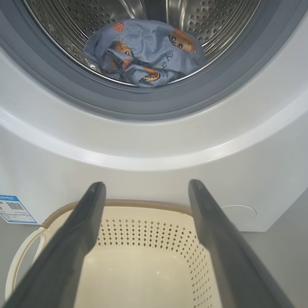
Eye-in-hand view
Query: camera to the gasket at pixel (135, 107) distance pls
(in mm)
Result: Maybe 272 mm.
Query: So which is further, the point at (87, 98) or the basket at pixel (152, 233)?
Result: The basket at pixel (152, 233) is more distant.
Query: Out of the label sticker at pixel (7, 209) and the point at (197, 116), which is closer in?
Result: Going with the point at (197, 116).
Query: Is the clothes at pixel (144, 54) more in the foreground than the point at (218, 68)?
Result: No.
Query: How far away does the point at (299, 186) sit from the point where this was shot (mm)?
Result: Roughly 341 mm.
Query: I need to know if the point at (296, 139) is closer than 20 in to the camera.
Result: Yes.
